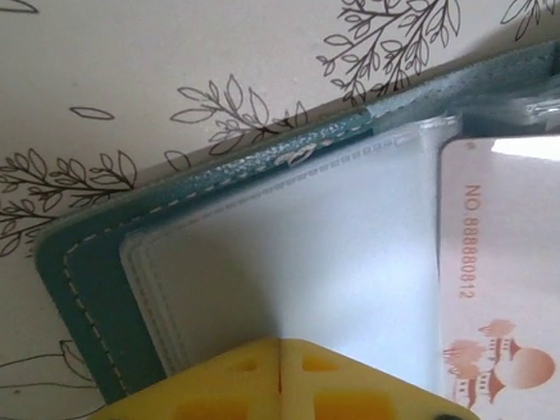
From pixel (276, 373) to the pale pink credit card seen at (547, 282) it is 59 mm.
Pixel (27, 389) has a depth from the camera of 82 mm.
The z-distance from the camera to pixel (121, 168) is 74 mm.
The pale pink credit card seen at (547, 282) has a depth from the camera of 101 mm.
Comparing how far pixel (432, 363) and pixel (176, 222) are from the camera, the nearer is pixel (176, 222).
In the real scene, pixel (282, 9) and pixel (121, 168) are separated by 34 mm, point to point.
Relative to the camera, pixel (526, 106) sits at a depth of 87 mm.
